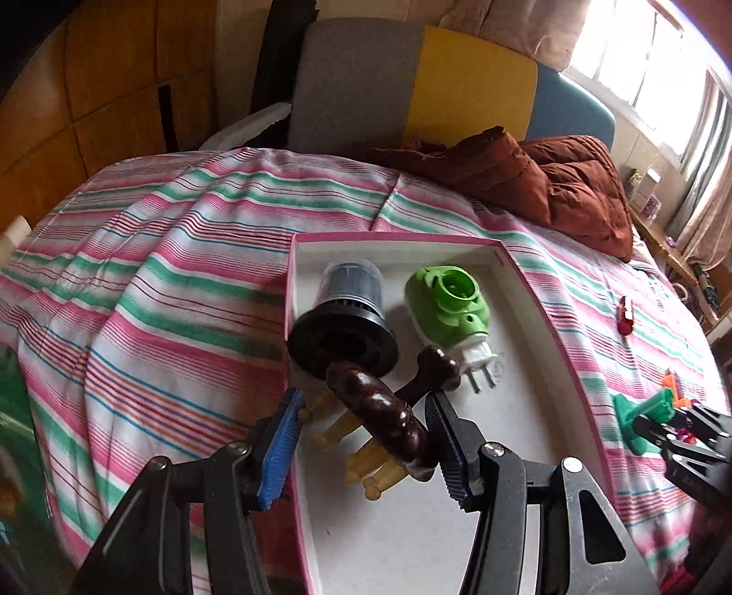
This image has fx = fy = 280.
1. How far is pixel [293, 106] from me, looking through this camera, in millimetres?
702 millimetres
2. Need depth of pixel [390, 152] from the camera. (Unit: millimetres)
370 millimetres
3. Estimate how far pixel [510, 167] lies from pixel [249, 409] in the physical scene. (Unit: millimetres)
386 millimetres
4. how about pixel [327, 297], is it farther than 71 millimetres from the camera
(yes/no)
yes
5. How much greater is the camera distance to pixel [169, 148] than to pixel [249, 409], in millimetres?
581 millimetres
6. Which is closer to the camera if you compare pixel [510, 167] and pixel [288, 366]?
pixel [288, 366]
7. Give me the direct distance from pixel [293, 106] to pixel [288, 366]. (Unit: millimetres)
933 millimetres
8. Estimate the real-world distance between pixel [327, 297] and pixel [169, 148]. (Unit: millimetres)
1136 millimetres
